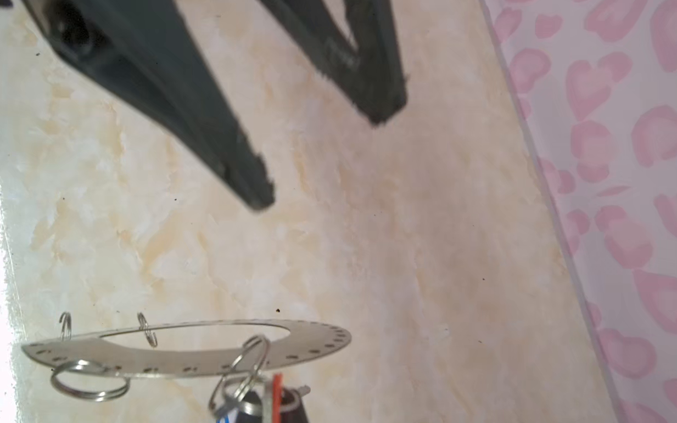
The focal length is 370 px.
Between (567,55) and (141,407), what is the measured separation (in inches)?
25.48

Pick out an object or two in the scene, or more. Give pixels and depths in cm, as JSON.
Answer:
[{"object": "red-tagged key", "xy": [276, 418], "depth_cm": 8.1}]

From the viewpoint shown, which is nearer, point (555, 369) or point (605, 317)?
point (555, 369)

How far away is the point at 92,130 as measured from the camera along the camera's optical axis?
329 millimetres

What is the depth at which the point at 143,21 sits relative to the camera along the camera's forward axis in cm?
5.9

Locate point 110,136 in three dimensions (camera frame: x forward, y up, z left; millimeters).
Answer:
(335, 71, 231)

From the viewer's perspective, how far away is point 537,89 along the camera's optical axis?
1.964 ft

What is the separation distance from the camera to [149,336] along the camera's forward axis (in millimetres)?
311

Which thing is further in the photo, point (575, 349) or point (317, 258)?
point (575, 349)

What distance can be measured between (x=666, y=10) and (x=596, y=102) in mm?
105

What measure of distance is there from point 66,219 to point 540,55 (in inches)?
25.25

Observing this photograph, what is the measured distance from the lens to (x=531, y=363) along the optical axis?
50.2 cm

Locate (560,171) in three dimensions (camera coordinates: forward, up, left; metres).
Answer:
(0.590, 0.054, -0.303)

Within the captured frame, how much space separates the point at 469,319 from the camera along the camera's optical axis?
47.6cm

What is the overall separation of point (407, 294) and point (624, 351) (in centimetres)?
31.6

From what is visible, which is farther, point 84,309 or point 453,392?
point 453,392

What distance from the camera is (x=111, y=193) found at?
1.070ft

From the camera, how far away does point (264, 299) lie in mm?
373
